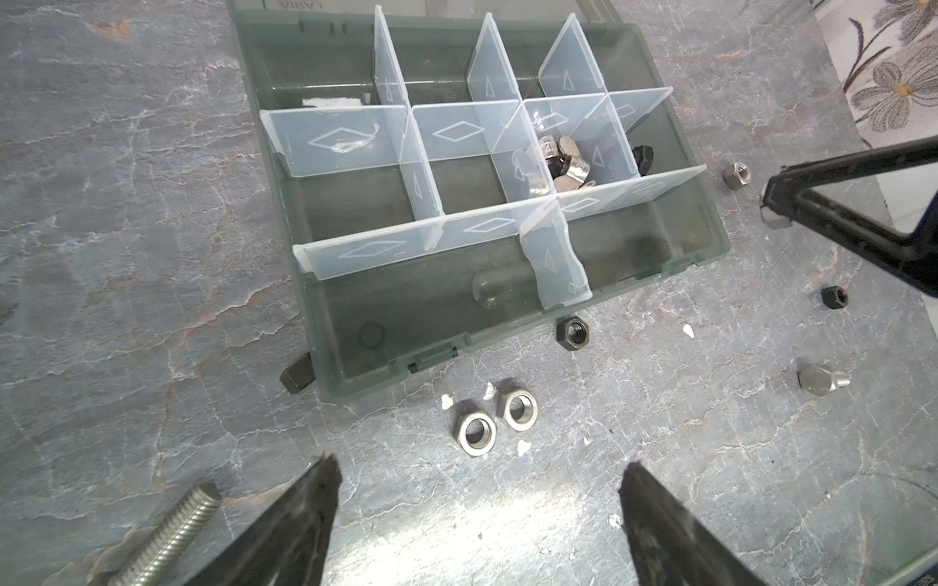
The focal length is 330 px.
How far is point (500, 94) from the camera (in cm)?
22.5
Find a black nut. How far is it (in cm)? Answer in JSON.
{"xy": [571, 326], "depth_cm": 24.5}
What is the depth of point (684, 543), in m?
0.066
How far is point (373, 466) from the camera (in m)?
0.188
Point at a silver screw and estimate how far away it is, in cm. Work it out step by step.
Position in the image: (177, 530)
Opposite edges: (154, 529), (181, 553)
Size in pixels = √((181 - 154)² + (553 - 529)²) = 36 px
Real size ≈ 1.6 cm
Depth = focal length × real size / size in pixels = 330 × 1.6 / 36 = 14.7 cm
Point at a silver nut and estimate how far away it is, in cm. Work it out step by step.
Position in the image: (519, 395)
Opposite edges: (503, 393), (533, 424)
Size in pixels = √((533 - 503)² + (424 - 393)²) = 43 px
Real size ≈ 2.7 cm
Depth = focal length × real size / size in pixels = 330 × 2.7 / 43 = 20.7 cm
